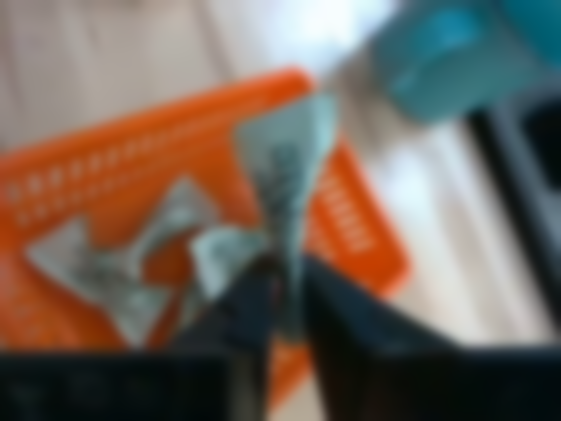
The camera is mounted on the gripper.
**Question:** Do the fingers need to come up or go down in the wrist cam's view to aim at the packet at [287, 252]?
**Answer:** up

